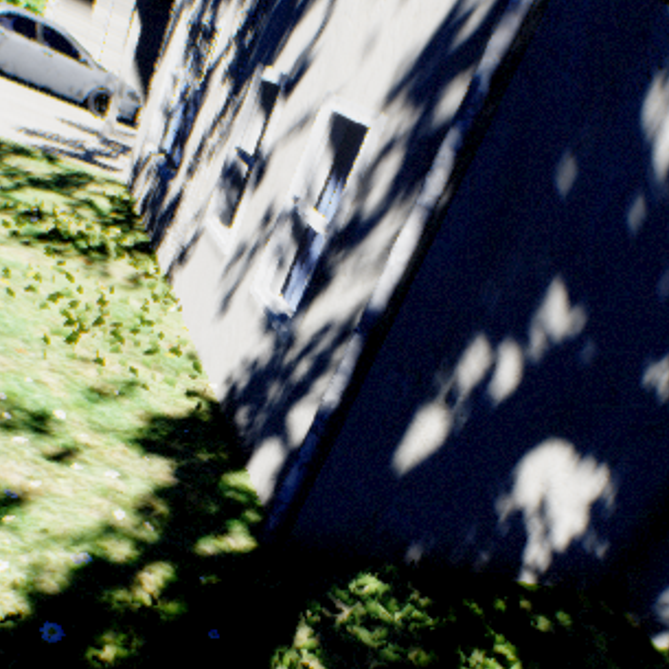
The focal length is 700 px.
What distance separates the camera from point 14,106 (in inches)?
594

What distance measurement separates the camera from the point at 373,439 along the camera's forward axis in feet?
13.8

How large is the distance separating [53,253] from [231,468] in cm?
388

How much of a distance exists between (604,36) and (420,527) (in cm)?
297

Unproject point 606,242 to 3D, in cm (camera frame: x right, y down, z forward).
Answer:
(153, -49, 420)

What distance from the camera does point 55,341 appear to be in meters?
5.78

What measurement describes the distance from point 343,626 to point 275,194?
3.59 m

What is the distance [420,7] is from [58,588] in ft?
12.9

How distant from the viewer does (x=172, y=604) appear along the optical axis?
337 cm

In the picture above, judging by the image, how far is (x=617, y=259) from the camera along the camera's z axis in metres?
4.28

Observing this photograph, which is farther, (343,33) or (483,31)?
(343,33)

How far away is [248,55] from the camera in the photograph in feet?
25.0

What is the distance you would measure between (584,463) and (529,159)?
227cm

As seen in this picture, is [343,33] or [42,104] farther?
[42,104]

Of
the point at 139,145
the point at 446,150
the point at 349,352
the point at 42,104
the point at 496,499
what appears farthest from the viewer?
the point at 42,104

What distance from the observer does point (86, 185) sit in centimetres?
1139

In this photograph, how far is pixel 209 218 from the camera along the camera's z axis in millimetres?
7522

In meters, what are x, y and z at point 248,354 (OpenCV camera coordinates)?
(-0.70, 0.19, 5.66)

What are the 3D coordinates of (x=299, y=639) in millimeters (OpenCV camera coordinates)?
(-193, 1673, 3630)

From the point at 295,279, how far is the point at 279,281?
5.3 inches

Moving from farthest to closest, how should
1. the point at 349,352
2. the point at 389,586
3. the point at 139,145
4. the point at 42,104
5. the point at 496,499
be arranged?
the point at 42,104 > the point at 139,145 > the point at 496,499 > the point at 389,586 > the point at 349,352

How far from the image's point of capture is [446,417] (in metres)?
4.34

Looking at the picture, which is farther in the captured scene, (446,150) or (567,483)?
(567,483)
